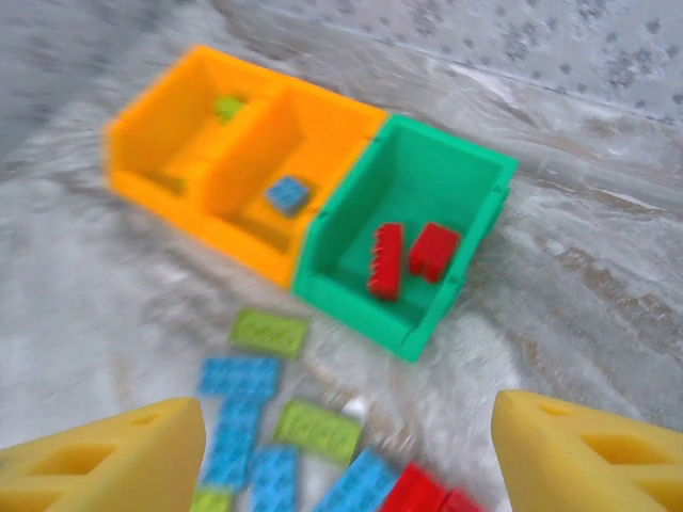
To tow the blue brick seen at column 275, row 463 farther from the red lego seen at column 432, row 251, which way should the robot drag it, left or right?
Left

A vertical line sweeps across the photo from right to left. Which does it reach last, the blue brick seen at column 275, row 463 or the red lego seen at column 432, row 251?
The blue brick

